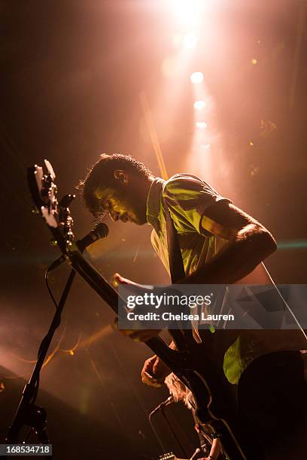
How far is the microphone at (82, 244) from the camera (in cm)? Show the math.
Edges: (48, 268), (108, 227)
True size across the view ≈ 28.3 cm
Apparent size = √((108 - 48)² + (268 - 227)²) = 73 px
Focal length ≈ 340 px
Distance from the camera = focal length · true size / apparent size = 340 · 28.3 / 73 = 131.8 cm
